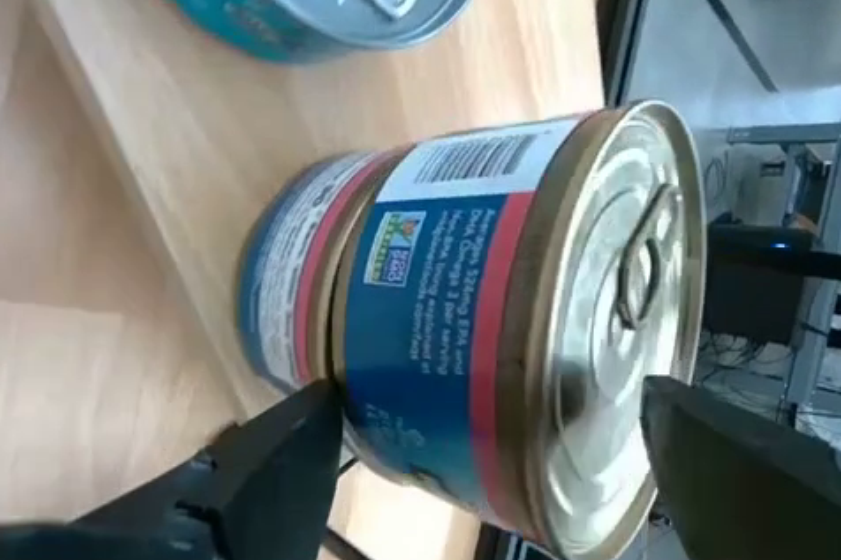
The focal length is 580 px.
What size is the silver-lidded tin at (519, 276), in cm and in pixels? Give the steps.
Physical span: about 7.2 cm
Opposite edges: (496, 524), (534, 125)
Apparent span = sqrt((534 - 496)^2 + (524 - 125)^2) = 401 px
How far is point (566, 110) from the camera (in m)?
0.230
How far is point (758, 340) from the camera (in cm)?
236.5
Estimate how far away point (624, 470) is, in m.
0.117
